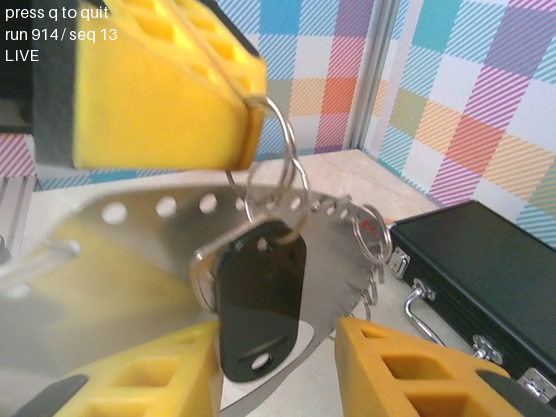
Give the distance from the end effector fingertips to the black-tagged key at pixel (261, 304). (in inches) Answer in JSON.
{"estimate_in": 0.4}
